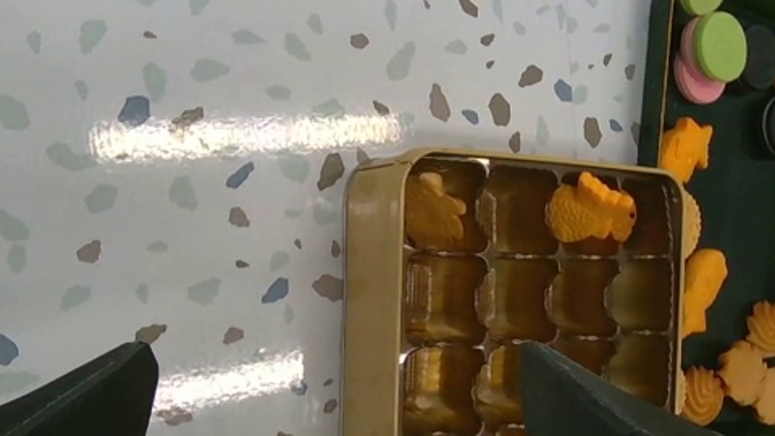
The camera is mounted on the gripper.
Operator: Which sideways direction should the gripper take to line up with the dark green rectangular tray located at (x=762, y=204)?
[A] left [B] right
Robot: [B]
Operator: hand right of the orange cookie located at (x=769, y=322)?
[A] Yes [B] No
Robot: [B]
